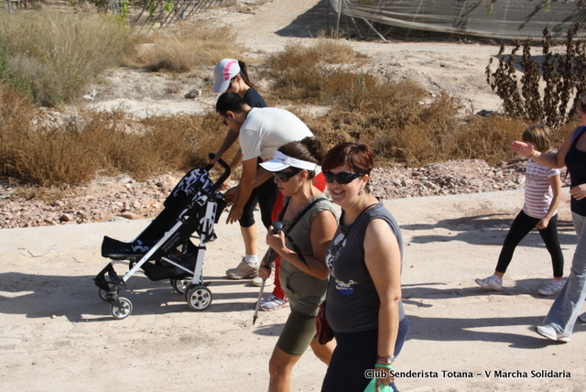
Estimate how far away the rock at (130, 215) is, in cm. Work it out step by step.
Endpoints: (121, 212), (139, 218)
Actual size ≈ 23.5 cm
Apparent size = √((139 - 121)² + (218 - 212)²) = 19 px
Focal length ≈ 610 px
Distance from the camera = focal length × actual size / apparent size = 610 × 23.5 / 19 = 754.5 cm
